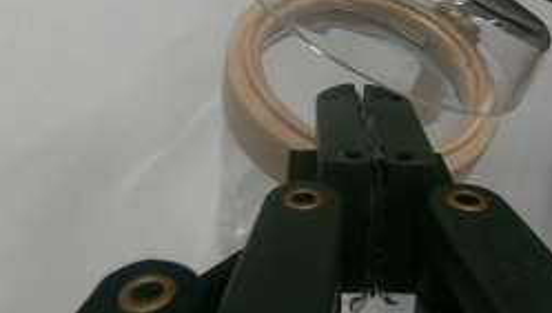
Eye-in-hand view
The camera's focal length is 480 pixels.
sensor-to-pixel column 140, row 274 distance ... 2.6 in.
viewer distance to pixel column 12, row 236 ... 7.6 in.
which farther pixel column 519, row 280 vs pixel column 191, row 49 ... Pixel column 191, row 49.
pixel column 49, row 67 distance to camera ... 9.7 in.
